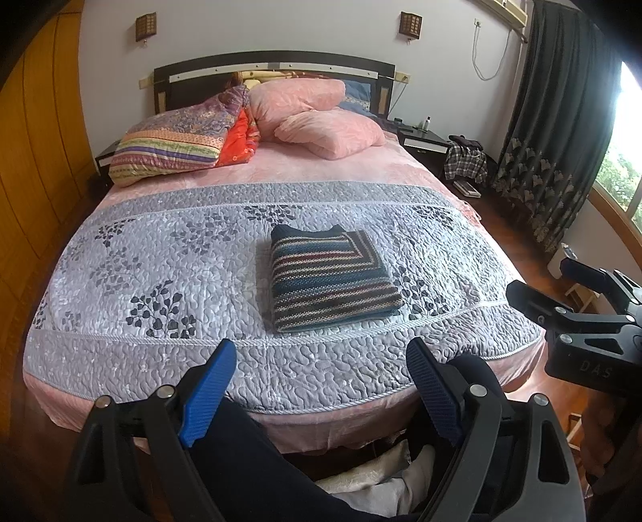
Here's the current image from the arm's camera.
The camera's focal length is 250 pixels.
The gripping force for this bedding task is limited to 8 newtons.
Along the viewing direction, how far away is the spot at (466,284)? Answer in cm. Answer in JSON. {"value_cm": 62.2}
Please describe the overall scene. A large bed with pink bedding and a grey quilted cover fills the middle of a bedroom, with colourful and pink pillows near its dark headboard. A folded striped cloth lies on the cover, and a dark curtain hangs beside a window on the right. Black gripper parts with blue pads and a person's dark-clothed legs are visible in the foreground.
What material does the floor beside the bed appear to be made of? Dark reddish-brown wood
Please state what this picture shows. The picture shows a bedroom with a large made bed, on which a folded striped cloth and several pillows rest, viewed from behind black gripper jaws.
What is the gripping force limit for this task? The gripping force limit is 8 newtons.
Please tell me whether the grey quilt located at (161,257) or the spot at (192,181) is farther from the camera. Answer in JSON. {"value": "spot at (192,181)"}
